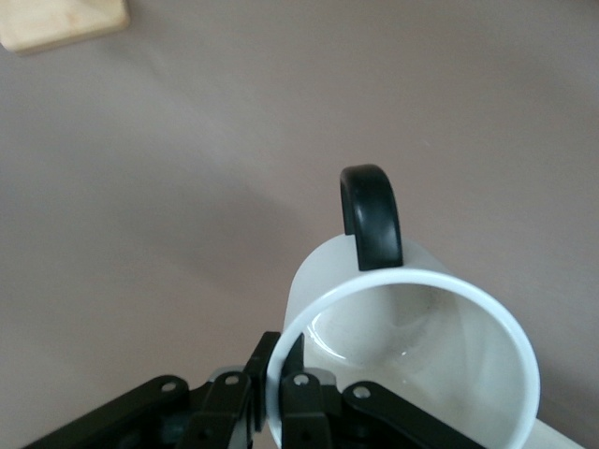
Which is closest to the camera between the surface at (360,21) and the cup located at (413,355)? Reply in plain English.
Of the surface at (360,21) and the cup located at (413,355), nearest the camera position is the cup located at (413,355).
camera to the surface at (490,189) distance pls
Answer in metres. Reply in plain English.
The surface at (490,189) has a depth from the camera of 0.389 m.
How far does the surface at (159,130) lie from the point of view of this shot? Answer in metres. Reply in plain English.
The surface at (159,130) appears at a camera distance of 0.429 m.
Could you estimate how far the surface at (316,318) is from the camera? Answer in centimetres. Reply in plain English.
The distance from the camera to the surface at (316,318) is 20.5 cm.
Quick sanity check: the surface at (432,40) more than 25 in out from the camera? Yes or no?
No.
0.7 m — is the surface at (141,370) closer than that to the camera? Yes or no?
Yes.
